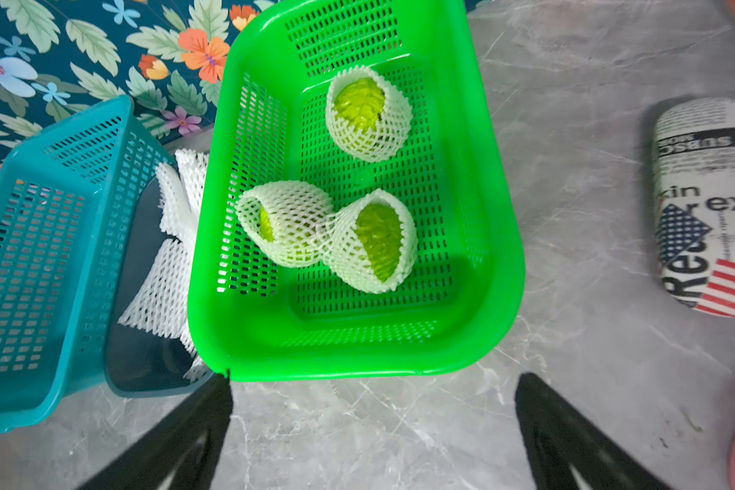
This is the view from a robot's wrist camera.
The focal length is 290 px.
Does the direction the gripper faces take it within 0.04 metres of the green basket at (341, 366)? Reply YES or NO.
NO

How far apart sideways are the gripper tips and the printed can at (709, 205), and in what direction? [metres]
0.245 metres right

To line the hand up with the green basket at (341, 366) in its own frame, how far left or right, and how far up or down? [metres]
0.017 metres left; 0.082 metres down

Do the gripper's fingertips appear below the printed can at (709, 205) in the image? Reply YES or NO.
YES

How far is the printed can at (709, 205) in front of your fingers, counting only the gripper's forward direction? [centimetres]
13.1 centimetres

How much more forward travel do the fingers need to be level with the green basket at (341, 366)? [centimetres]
7.5 centimetres

